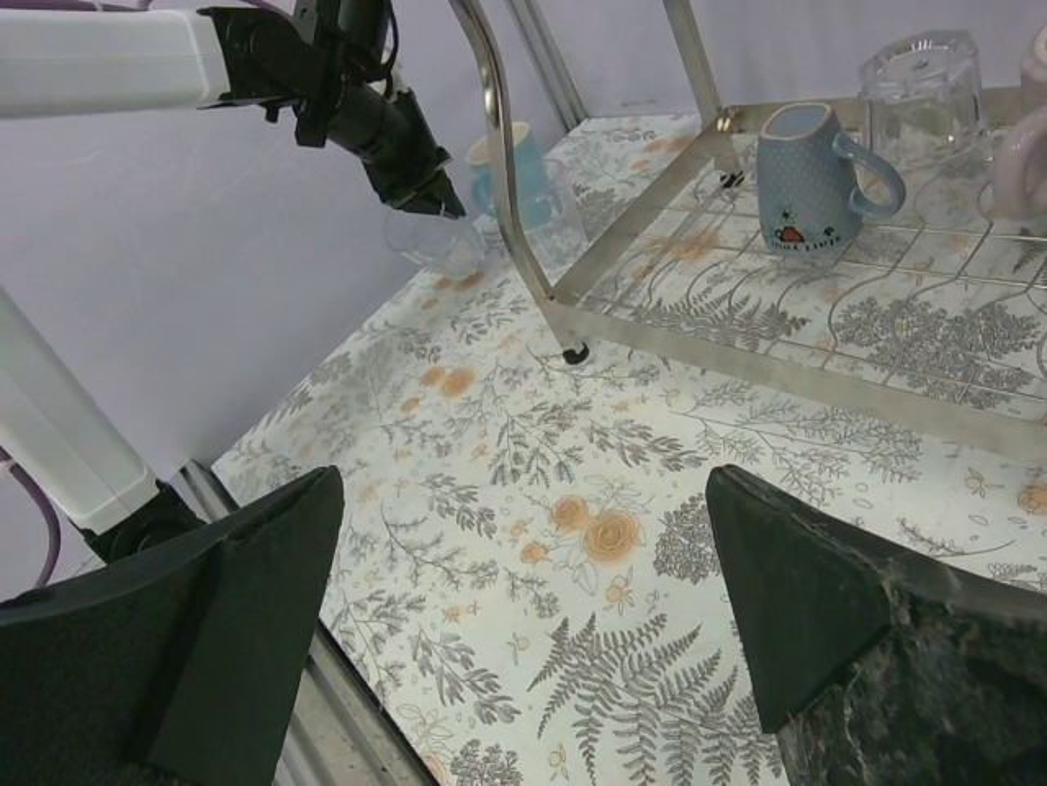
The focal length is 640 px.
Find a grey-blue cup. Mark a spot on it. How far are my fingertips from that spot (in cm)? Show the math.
Where the fingertips would meet: pixel (526, 480), depth ≈ 14.9 cm
Grey-blue cup: pixel (812, 200), depth ≈ 42.5 cm
Forward = object depth - fingertip depth = 42.5 - 14.9 = 27.6 cm
Right of the fingertips ≈ 19.0 cm
Down from the fingertips ≈ -15.2 cm
Straight-line distance = √(forward² + right² + down²) = √(27.6² + 19.0² + (-15.2)²) = 36.8 cm
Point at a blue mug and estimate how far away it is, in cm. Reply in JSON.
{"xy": [532, 180], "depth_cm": 73.9}
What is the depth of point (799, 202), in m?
0.43
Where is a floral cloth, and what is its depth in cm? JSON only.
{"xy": [529, 605], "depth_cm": 42.4}
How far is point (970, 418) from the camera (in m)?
0.30
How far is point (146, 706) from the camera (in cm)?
7.3
